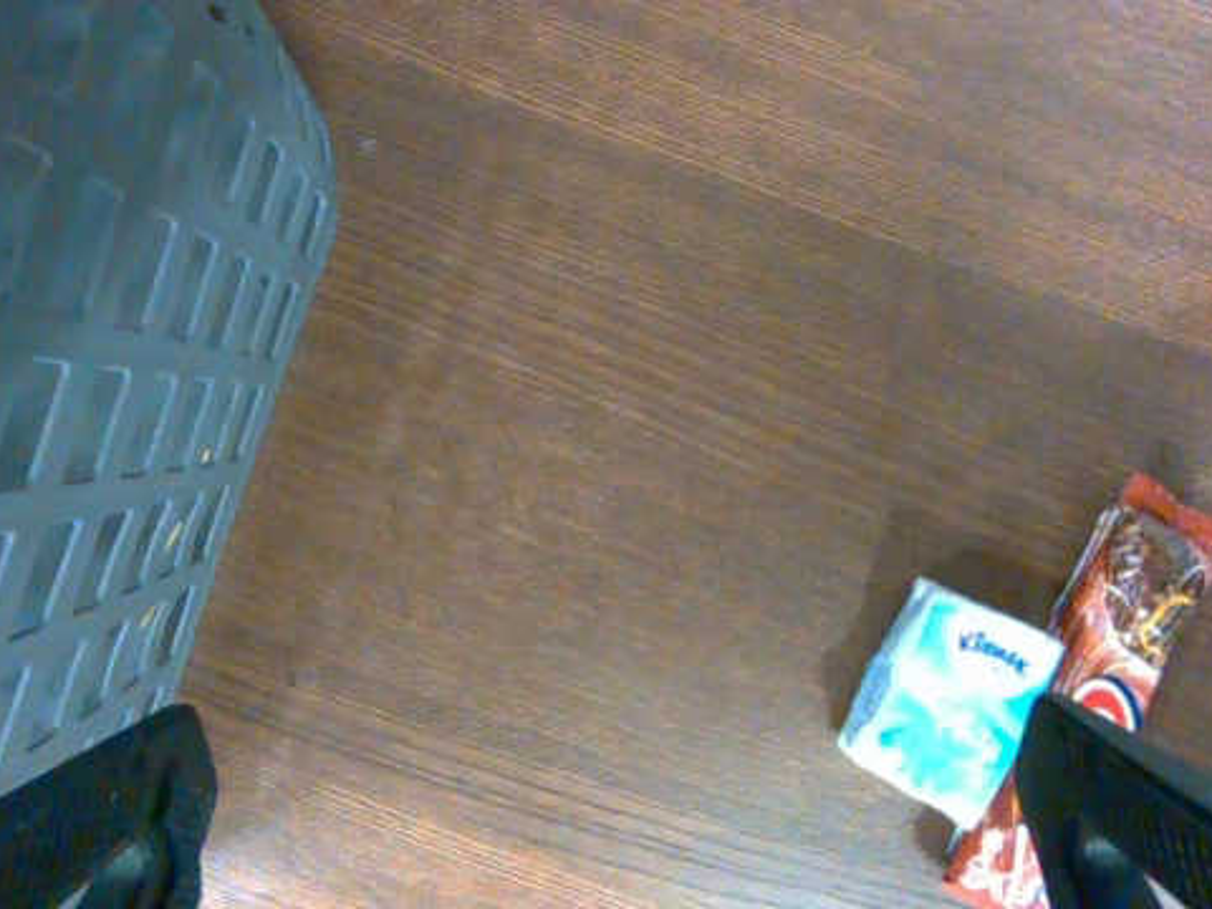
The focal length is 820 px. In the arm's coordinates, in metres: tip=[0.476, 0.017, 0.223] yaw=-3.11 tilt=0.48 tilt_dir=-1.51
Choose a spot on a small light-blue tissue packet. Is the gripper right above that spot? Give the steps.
Small light-blue tissue packet: at (963, 665)
Spot straight below the gripper: (625, 553)
Offset right in the image ≈ 0.122 m
Offset up in the image ≈ -0.036 m
Image right, in the arm's axes = (cos(yaw), sin(yaw)) = (cos(-3.11), sin(-3.11)) = (-1.000, -0.032)
Image up, in the arm's axes = (-sin(yaw), cos(yaw)) = (0.032, -1.000)
Move = offset right × image right + offset up × image up = 0.122 × (-1.000, -0.032) + (-0.036) × (0.032, -1.000) = (-0.123, 0.032) m
Target = tip + move = (0.476, 0.017) + (-0.123, 0.032) = (0.353, 0.049) m
Length of the move = √((-0.123)² + 0.032²) = 0.127 m
Lined up (within 0.02 m)? 0.127 ≥ 0.02, so no
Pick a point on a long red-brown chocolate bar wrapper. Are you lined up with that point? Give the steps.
Long red-brown chocolate bar wrapper: at (1160, 546)
Spot straight below the gripper: (625, 553)
Offset right in the image ≈ 0.195 m
Offset up in the image ≈ 0.008 m
Image right, in the arm's axes = (cos(yaw), sin(yaw)) = (cos(-3.11), sin(-3.11)) = (-1.000, -0.032)
Image up, in the arm's axes = (-sin(yaw), cos(yaw)) = (0.032, -1.000)
Move = offset right × image right + offset up × image up = 0.195 × (-1.000, -0.032) + 0.008 × (0.032, -1.000) = (-0.195, -0.014) m
Target = tip + move = (0.476, 0.017) + (-0.195, -0.014) = (0.281, 0.003) m
Length of the move = √((-0.195)² + (-0.014)²) = 0.196 m
Lined up (within 0.02 m)? 0.196 ≥ 0.02, so no
